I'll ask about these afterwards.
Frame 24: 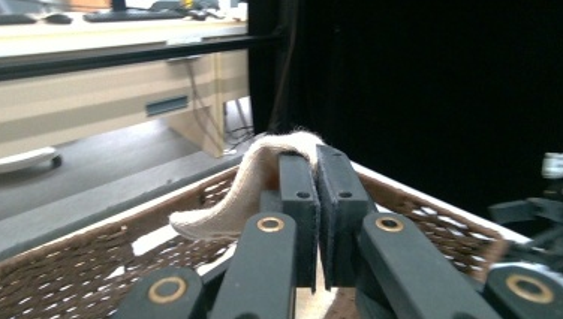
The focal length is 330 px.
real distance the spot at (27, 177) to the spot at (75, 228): 0.6 m
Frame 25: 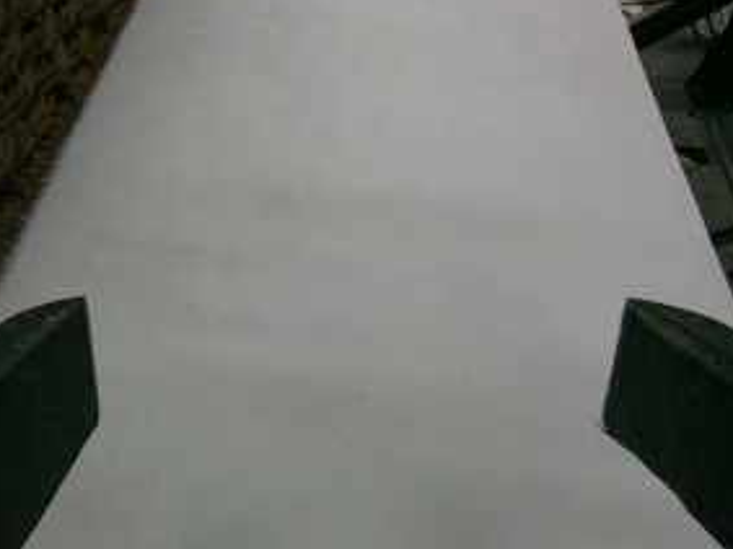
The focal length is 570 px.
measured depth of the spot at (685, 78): 1.4 m
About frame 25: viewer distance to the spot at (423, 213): 0.2 m
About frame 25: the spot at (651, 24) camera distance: 1.1 m
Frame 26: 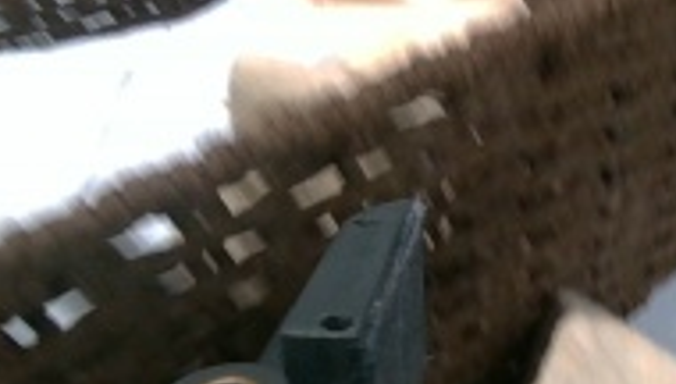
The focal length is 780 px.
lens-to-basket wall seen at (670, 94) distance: 0.2 m
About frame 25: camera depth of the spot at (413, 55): 0.2 m
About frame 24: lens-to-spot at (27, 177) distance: 1.6 m
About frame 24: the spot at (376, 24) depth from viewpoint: 1.4 m
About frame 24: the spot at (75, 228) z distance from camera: 1.3 m
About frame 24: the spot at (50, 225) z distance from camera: 1.3 m
